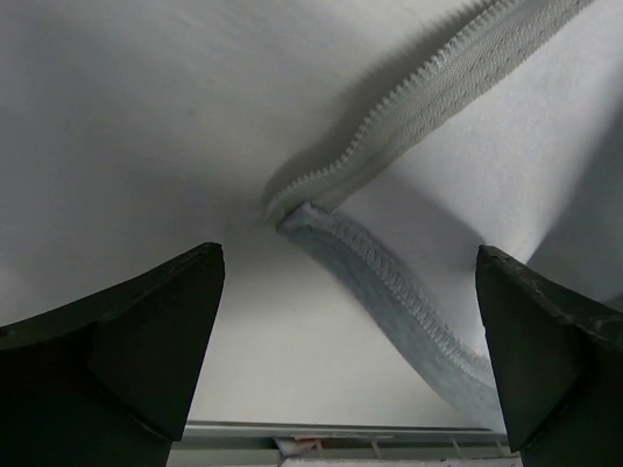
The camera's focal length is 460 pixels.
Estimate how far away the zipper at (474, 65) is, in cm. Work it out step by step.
Real size ≈ 1.8 cm
Edges: (452, 38), (492, 86)
Size in pixels = sqrt((492 - 452)^2 + (86 - 38)^2) = 62 px
Depth = focal length * real size / size in pixels = 460 * 1.8 / 62 = 13.4 cm
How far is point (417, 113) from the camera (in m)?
0.14
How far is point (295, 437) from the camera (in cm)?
26.3
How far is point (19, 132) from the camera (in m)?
0.11
